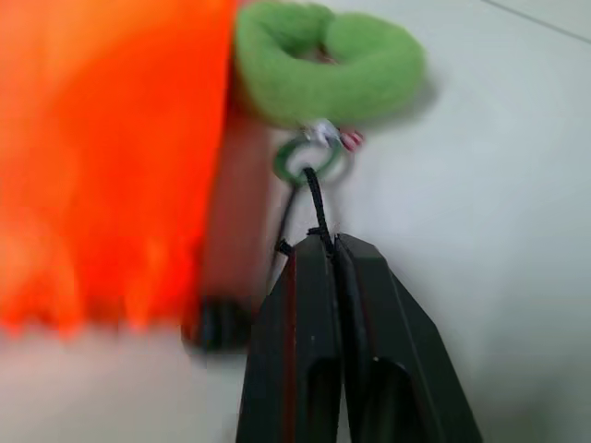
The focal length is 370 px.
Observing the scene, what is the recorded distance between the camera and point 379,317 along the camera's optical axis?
0.210ft

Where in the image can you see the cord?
(328, 243)

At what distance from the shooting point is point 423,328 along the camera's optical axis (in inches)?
2.56

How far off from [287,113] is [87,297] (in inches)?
2.90

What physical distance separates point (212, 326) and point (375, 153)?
0.071 metres

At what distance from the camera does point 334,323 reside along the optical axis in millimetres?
63

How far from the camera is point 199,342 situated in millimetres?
84

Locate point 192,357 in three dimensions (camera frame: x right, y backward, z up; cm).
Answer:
(-2.4, -8.6, -3.2)

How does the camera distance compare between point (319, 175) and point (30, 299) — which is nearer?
point (30, 299)

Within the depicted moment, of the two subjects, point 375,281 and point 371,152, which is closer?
point 375,281

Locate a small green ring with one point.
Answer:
(308, 165)

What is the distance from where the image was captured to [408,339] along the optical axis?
6.2 cm

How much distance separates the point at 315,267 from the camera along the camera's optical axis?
0.074m

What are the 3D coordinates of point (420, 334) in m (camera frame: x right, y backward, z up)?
(0.022, -0.064, -0.020)

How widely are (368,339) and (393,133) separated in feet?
0.254

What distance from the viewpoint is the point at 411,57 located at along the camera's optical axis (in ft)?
0.370

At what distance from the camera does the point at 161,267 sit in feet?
0.278
